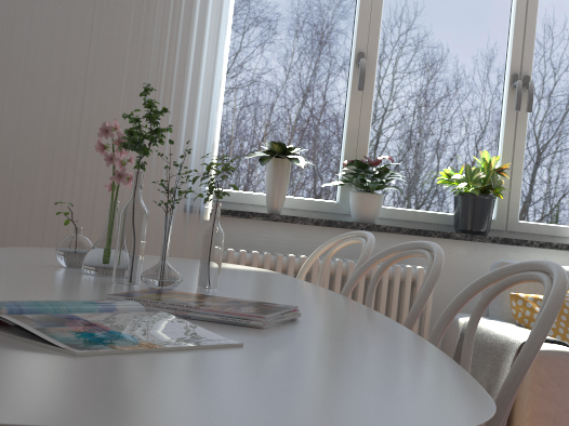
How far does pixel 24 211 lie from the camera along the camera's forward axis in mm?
3871

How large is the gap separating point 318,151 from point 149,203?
86 cm

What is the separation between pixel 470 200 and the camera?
4.22 metres

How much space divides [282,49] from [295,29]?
0.36 feet

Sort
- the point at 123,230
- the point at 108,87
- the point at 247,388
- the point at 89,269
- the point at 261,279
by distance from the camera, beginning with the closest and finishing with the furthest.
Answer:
the point at 247,388 < the point at 123,230 < the point at 89,269 < the point at 261,279 < the point at 108,87

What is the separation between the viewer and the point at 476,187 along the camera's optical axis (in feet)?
13.6

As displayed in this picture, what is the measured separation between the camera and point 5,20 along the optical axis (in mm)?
3836

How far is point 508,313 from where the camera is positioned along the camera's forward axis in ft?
12.7

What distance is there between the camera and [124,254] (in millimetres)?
1980

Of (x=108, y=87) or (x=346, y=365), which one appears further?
(x=108, y=87)

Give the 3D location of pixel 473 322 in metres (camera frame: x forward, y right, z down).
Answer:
(1.62, 0.32, 0.19)

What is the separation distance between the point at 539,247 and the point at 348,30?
1.31 m

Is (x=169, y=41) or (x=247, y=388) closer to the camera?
(x=247, y=388)

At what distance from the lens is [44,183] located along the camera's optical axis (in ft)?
12.7

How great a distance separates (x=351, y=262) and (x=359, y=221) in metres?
0.32

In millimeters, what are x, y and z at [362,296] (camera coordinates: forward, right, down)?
(3929, 321, 341)

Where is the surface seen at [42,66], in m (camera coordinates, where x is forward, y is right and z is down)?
(3.87, -0.96, -0.59)

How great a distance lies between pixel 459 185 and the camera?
13.7 ft

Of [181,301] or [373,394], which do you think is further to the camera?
[181,301]

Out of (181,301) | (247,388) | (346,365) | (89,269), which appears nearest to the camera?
(247,388)

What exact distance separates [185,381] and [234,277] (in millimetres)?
1477

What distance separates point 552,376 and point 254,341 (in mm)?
1984

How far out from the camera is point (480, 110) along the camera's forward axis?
448cm
